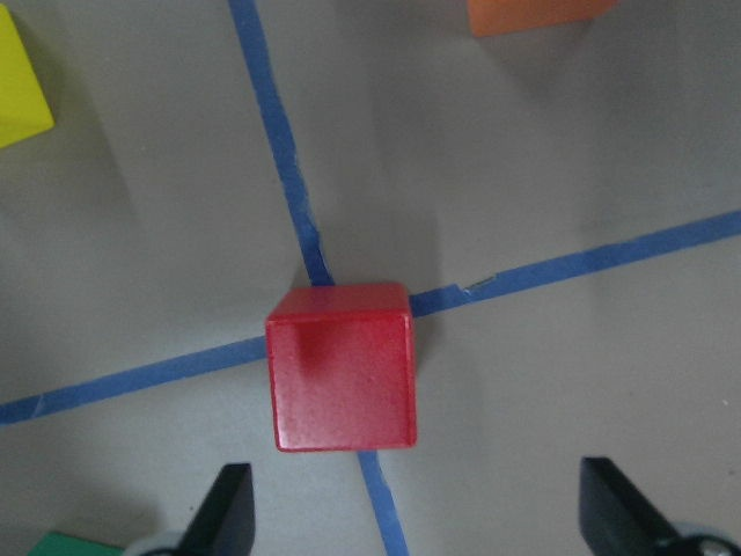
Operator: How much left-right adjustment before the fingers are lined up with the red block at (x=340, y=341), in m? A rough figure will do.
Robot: Left by 0.02 m
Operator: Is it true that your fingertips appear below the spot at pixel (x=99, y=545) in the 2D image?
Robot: No
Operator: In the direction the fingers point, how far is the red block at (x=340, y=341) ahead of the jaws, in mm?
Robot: 20 mm
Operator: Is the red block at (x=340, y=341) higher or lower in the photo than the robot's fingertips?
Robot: Higher
